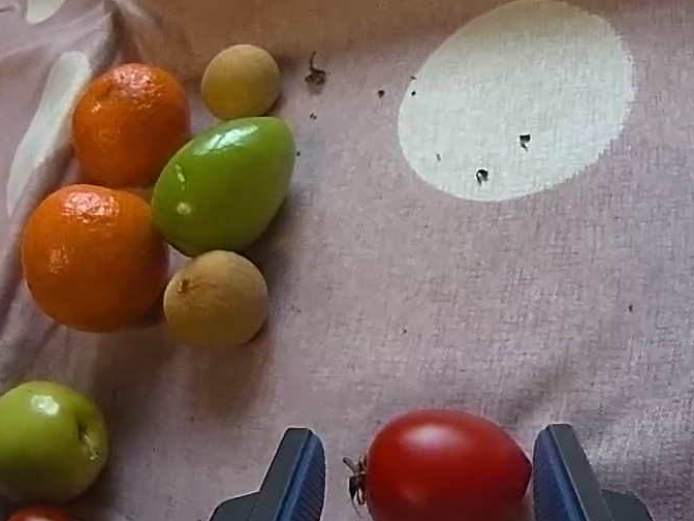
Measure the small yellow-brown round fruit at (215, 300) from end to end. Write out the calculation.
Real size ≈ 2.4 cm
Opposite edges: (215, 251), (215, 347)
Apparent size = 347 − 251 = 96 px
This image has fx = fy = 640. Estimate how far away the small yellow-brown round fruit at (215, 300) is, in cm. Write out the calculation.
Depth = focal length × real size ÷ apparent size = 640 × 2.4 ÷ 96 = 16.0 cm
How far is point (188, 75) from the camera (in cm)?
22.4
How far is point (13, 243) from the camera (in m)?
0.178
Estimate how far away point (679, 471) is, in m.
0.111
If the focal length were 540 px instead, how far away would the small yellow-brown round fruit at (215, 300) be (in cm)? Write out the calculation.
Depth = focal length × real size ÷ apparent size = 540 × 2.4 ÷ 96 = 13.5 cm
